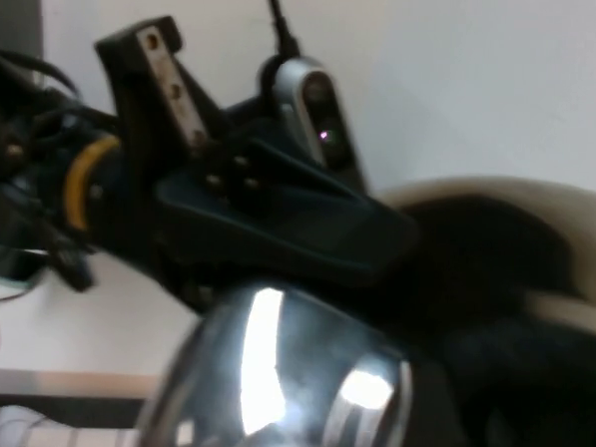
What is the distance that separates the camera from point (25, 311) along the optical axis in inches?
23.27

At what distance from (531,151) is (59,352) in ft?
1.776

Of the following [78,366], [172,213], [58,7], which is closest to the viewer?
[172,213]

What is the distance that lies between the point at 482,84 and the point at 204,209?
1.702ft

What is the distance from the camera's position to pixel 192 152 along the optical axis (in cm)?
18.2

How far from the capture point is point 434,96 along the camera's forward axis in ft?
2.009

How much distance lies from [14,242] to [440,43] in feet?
1.475

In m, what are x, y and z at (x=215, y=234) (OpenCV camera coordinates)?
(-0.022, 0.003, 0.158)

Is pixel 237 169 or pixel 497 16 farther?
pixel 497 16

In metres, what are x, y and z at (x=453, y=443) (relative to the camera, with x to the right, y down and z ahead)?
(0.021, 0.030, 0.083)

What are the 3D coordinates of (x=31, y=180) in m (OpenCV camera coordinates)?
(-0.108, -0.018, 0.249)

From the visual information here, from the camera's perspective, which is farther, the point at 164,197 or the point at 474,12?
the point at 474,12

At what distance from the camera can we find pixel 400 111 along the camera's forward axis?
614 mm

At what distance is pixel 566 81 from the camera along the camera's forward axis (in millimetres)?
631

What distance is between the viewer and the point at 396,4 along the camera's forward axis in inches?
22.18

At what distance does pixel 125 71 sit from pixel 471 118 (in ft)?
1.715

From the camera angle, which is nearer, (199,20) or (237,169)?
(237,169)

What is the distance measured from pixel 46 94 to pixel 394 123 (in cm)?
39.8

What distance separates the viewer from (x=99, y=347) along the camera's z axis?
24.82 inches

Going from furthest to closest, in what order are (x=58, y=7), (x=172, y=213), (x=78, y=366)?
(x=78, y=366) → (x=58, y=7) → (x=172, y=213)

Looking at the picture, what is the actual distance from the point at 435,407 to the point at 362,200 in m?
0.077

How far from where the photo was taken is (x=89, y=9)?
1.751ft

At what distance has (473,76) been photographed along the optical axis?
0.610 m
